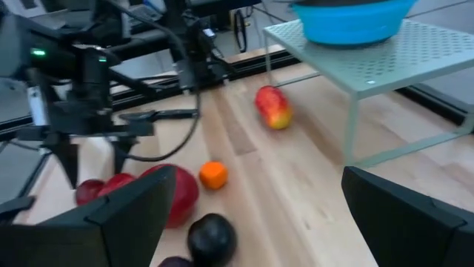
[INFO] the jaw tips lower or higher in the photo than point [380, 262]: higher
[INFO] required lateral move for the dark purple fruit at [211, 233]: left
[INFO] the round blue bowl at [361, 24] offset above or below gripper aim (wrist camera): up 3.2 in
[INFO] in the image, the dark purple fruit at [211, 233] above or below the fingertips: below
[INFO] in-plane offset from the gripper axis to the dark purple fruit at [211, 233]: left 1.5 in and down 5.3 in
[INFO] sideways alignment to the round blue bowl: right 5.9 in
